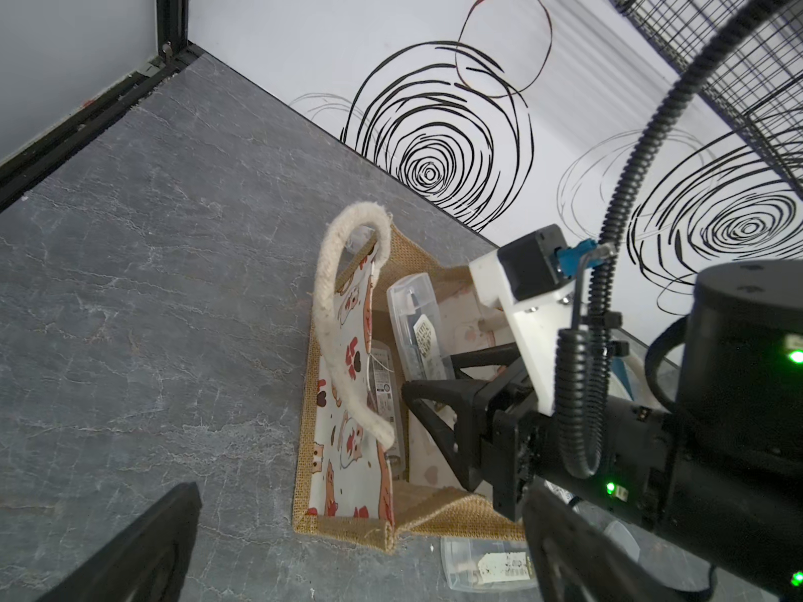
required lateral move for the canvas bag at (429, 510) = Right
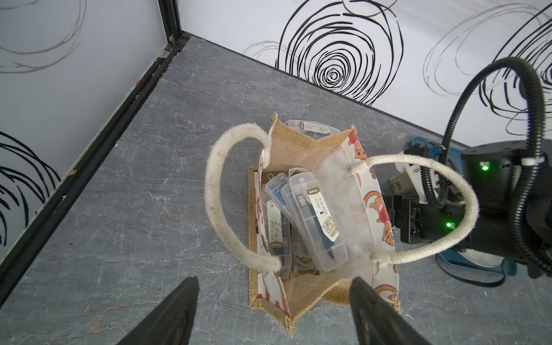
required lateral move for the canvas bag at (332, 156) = Right
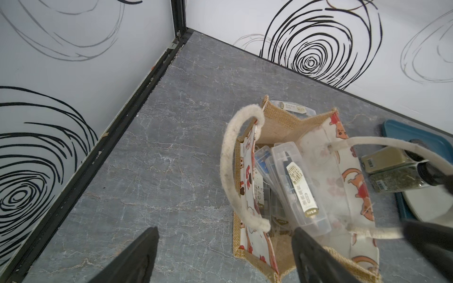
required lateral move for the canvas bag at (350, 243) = Right
